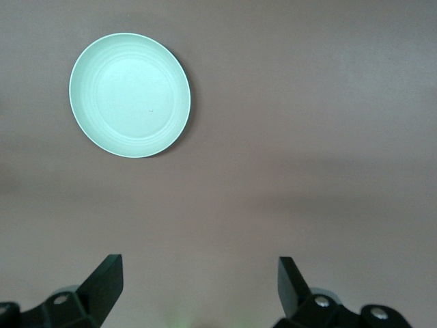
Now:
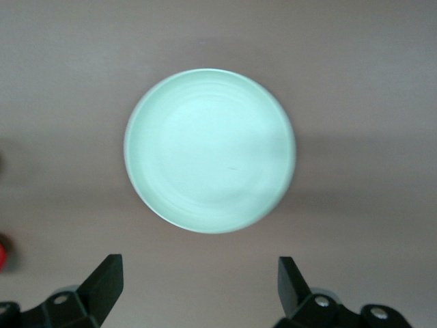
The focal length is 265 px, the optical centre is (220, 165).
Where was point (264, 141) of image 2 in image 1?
[173, 91]
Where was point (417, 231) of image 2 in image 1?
[288, 168]
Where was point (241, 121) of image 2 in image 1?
[156, 76]
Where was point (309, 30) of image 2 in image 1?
[205, 11]
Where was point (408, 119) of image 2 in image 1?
[277, 82]
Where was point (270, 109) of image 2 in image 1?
[175, 67]
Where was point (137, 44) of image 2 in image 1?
[80, 12]
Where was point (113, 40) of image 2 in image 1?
[62, 7]
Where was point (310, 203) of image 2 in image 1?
[209, 142]
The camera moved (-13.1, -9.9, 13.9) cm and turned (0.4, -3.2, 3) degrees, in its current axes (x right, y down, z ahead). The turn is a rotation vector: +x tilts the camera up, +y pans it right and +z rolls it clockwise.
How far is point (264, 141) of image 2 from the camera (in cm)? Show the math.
Match in image 1: (173, 91)
Lens distortion: small
With the camera's turn undone = (173, 91) rotated by (-0.4, 3.2, -3) degrees = (184, 96)
Parallax in x = 184 − 264 = -80 px
Pixels from centre = 184 − 220 = -36 px
Depth = (focal length × move right − pixels from centre × move ahead) ÷ parallax = (265 × (-13.1) − (-36) × 13.9) ÷ (-80) = (-3471.5 − (-500.4)) ÷ (-80) = -2971.1 ÷ (-80) = 37.1 cm
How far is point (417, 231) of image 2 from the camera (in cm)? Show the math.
Match in image 1: (288, 168)
Lens distortion: small
With the camera's turn undone = (288, 168) rotated by (-0.4, 3.2, -3) degrees = (304, 166)
Parallax in x = 304 − 417 = -113 px
Pixels from centre = 304 − 220 = 84 px
Depth = (focal length × move right − pixels from centre × move ahead) ÷ parallax = (265 × (-13.1) − 84 × 13.9) ÷ (-113) = (-3471.5 − 1167.6) ÷ (-113) = -4639.1 ÷ (-113) = 41.1 cm
